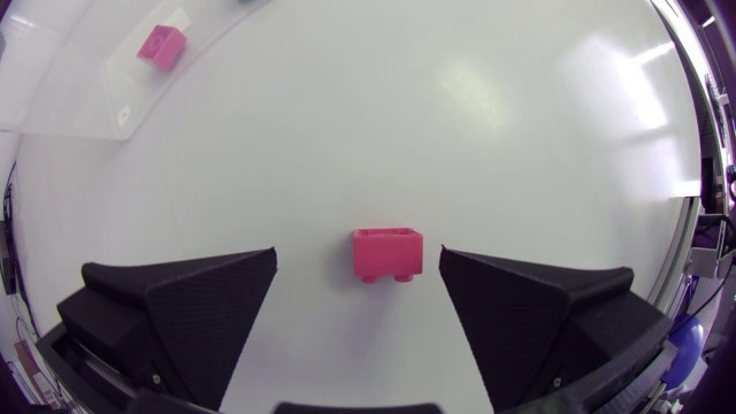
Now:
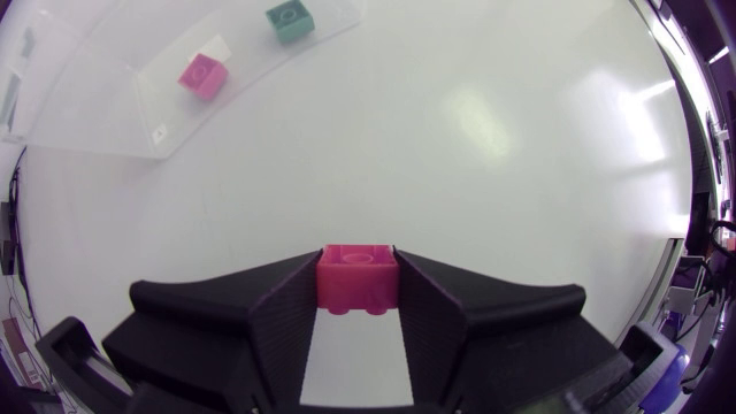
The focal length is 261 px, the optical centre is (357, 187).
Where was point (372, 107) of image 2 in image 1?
[339, 50]
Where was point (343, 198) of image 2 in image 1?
[310, 153]
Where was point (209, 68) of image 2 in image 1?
[165, 36]
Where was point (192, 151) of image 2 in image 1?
[152, 125]
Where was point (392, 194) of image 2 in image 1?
[369, 144]
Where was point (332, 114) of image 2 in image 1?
[295, 62]
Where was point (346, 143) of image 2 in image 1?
[311, 90]
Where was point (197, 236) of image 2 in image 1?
[158, 216]
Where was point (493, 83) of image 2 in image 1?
[480, 20]
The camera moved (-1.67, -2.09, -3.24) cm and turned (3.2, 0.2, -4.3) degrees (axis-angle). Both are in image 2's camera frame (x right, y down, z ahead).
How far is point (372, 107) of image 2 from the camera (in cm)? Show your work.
In image 1: (339, 50)
Lens distortion: too large to triangulate
Estimated depth ≈ 18.9 cm
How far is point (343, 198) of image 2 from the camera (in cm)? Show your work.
In image 1: (310, 153)
Lens distortion: small
Corrected for the turn = (310, 153) rotated by (-3.2, -0.2, 4.3) degrees = (311, 164)
Parallax in y = 164 − 198 = -34 px
Pixels from centre = 164 − 187 = -23 px
Depth = (focal length × move down − pixels from centre × move ahead) / parallax = (261 × (-2.09) − (-23) × (-3.24)) / (-34) = (-545.49 − 74.52) / (-34) = -620.01 / (-34) = 18.2 cm
